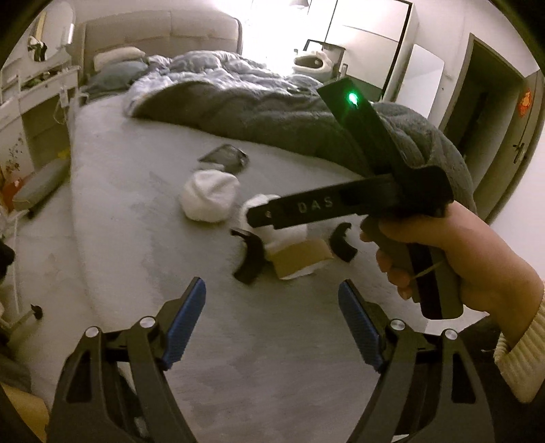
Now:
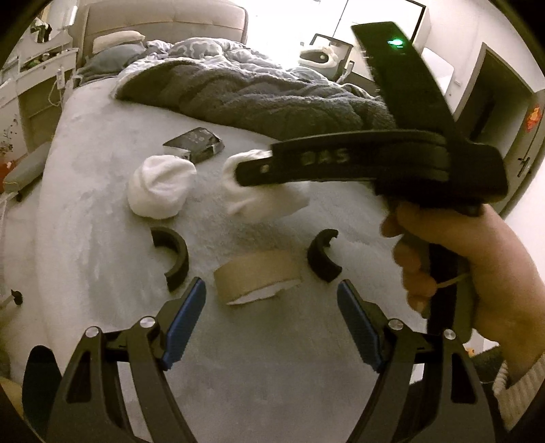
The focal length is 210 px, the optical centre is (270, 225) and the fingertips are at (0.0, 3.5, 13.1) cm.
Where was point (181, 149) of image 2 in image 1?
[216, 164]
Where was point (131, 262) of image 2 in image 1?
[196, 259]
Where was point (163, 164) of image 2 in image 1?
[214, 177]
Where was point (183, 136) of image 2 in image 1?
[214, 152]
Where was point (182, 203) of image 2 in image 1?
[230, 209]
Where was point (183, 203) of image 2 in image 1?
[231, 209]
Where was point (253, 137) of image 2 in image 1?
[272, 151]
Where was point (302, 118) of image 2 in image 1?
[312, 132]
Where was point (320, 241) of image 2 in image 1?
[338, 231]
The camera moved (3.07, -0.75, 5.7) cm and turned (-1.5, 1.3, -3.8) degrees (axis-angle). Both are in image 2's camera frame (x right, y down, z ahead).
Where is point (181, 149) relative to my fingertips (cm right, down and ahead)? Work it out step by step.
In image 1: (216, 164)
Lens distortion: too large to triangulate
Estimated depth ≈ 22.5 cm
Right of the camera ≈ -10.8 cm
Down from the camera ≈ -9.2 cm
From the fingertips = (right, down, depth) − fingertips = (-10.8, -9.2, 22.5) − (0.0, 3.5, 13.1) = (-10.8, -12.7, 9.4) cm
Between the fingers? no
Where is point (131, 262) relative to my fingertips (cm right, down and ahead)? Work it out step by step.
In image 1: (196, 259)
Lens distortion: too large to triangulate
Estimated depth ≈ 13.8 cm
Right of the camera ≈ -11.0 cm
Down from the camera ≈ 2.9 cm
From the fingertips = (right, down, depth) − fingertips = (-11.0, 2.9, 13.8) − (0.0, 3.5, 13.1) = (-11.0, -0.6, 0.7) cm
Between the fingers? no
